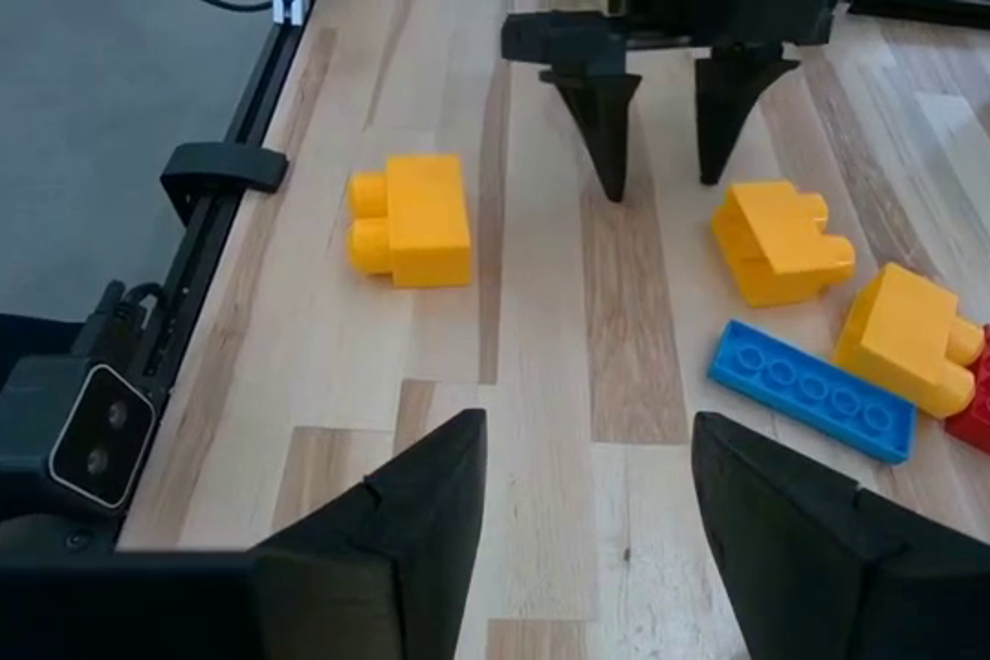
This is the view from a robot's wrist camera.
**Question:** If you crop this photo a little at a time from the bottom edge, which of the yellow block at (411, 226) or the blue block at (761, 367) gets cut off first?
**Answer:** the blue block

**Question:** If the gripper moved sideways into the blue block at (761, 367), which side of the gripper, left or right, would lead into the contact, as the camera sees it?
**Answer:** right

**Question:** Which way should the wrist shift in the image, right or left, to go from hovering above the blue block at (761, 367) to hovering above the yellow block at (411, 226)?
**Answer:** left

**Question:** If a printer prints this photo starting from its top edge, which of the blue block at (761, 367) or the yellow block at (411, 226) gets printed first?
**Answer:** the yellow block

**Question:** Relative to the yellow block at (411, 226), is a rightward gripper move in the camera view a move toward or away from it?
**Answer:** away from

